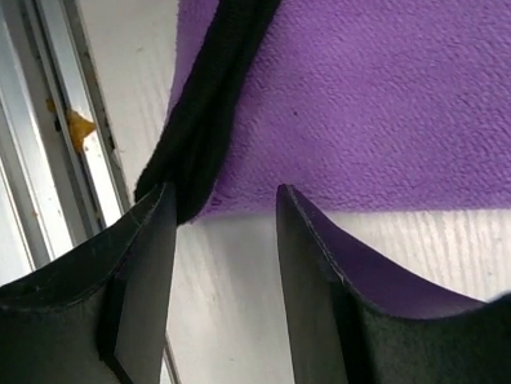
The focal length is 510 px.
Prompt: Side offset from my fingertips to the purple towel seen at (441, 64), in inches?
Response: 2.4 in to the right

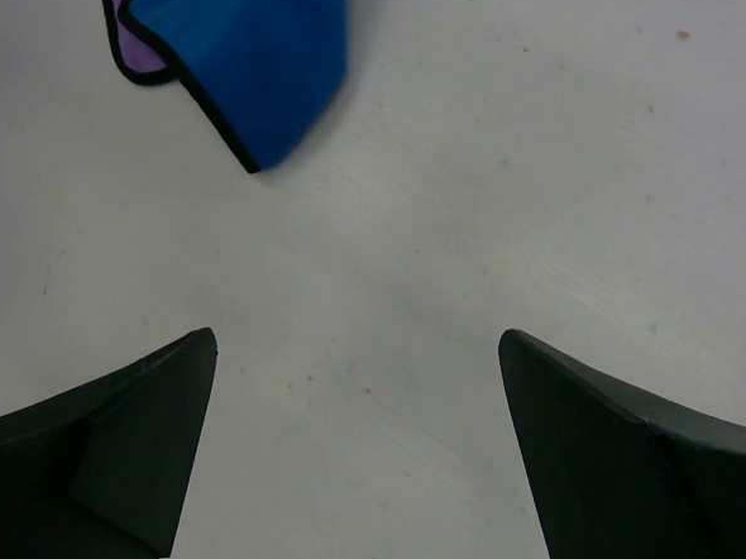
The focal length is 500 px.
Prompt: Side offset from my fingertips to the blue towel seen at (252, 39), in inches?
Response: 2.4 in to the left

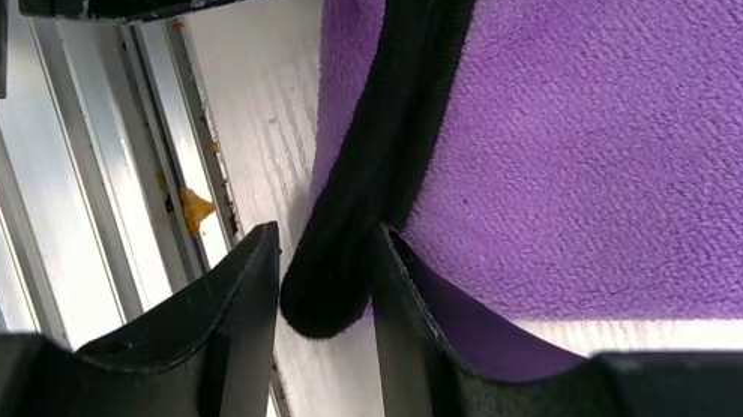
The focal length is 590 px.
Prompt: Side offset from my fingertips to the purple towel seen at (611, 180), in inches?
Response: 2.7 in to the right

